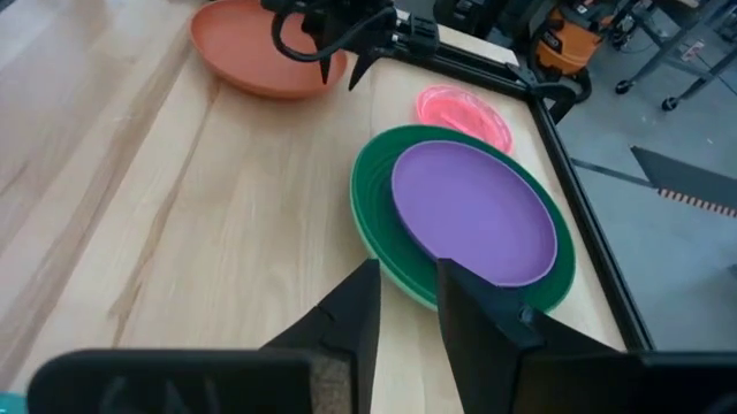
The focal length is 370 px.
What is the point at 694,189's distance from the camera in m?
2.49

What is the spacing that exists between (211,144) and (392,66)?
32.7 cm

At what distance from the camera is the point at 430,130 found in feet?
1.50

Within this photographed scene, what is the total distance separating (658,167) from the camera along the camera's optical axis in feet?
8.18

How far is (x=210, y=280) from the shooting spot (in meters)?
0.30

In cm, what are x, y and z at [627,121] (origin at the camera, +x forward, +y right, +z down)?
(276.0, 191.9, -65.4)

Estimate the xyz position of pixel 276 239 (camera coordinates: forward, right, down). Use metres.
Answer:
(0.346, -0.086, 0.029)

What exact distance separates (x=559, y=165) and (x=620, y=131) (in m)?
2.58

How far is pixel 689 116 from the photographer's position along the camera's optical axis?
3.23 m

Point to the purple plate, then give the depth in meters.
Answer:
(472, 213), 0.418 meters

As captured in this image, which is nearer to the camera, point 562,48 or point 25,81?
point 25,81

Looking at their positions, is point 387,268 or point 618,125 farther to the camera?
point 618,125

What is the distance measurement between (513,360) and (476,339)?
0.01 meters

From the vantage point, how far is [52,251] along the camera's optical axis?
10.95 inches

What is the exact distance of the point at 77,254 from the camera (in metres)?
0.28

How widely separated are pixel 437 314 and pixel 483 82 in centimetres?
44.6

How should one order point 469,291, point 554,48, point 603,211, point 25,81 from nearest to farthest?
1. point 469,291
2. point 25,81
3. point 603,211
4. point 554,48

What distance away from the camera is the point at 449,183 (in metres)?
0.44
